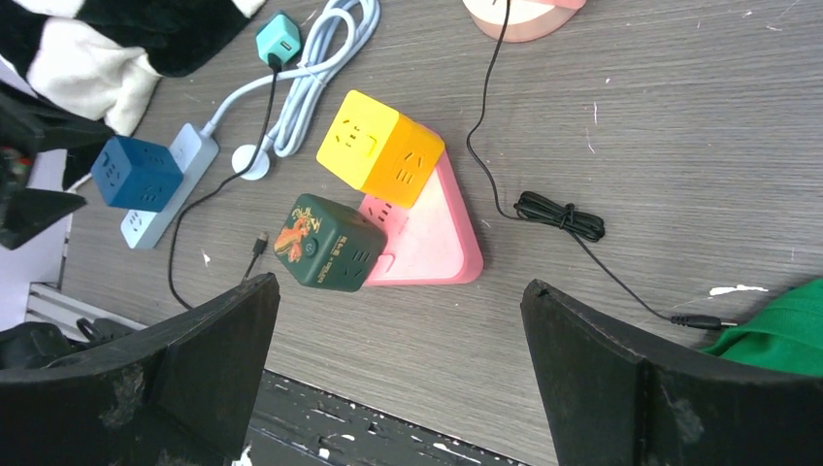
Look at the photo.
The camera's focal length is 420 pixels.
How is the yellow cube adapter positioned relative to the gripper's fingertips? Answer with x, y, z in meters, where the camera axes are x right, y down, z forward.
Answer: (-0.013, -0.076, 0.128)
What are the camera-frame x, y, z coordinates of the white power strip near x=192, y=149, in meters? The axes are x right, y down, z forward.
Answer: (-0.243, -0.100, 0.473)
